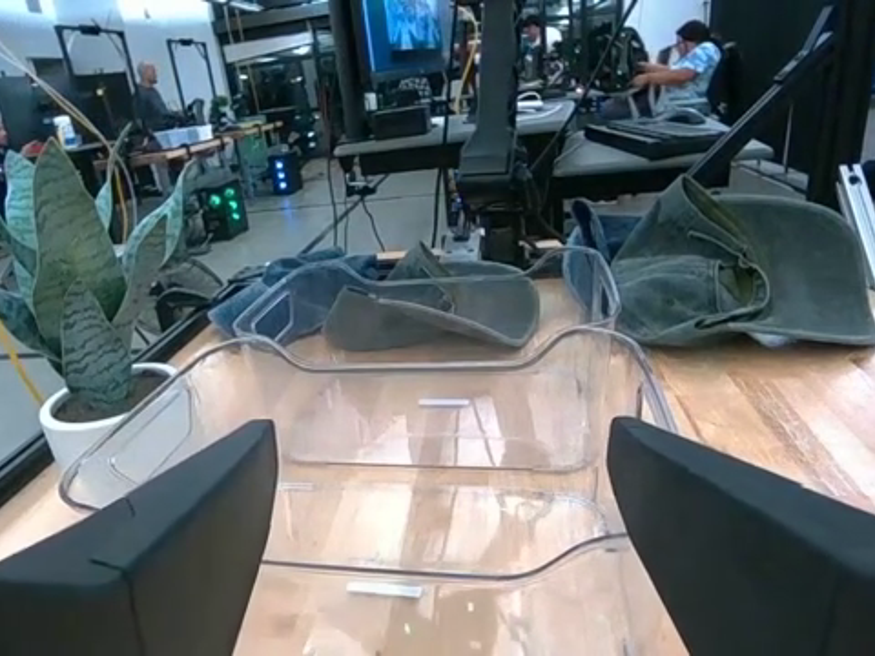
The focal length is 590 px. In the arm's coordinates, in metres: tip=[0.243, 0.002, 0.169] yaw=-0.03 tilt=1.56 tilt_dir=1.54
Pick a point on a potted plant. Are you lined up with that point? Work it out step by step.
Potted plant: pixel (73, 308)
Going straight down, the gripper lands: below the picture
Offset right in the picture ≈ -0.195 m
Offset up in the picture ≈ 0.231 m
Picture right, in the arm's axes = (cos(yaw), sin(yaw)) = (cos(-0.03), sin(-0.03)) = (1.000, -0.030)
Picture up, in the arm's axes = (-sin(yaw), cos(yaw)) = (0.030, 1.000)
Move = offset right × picture right + offset up × picture up = -0.195 × (1.000, -0.030) + 0.231 × (0.030, 1.000) = (-0.188, 0.237) m
New position = tip + move = (0.243, 0.002) + (-0.188, 0.237) = (0.055, 0.239) m
Length of the move = √((-0.188)² + 0.237²) = 0.303 m
Lined up (within 0.02 m)? 0.303 ≥ 0.02, so no
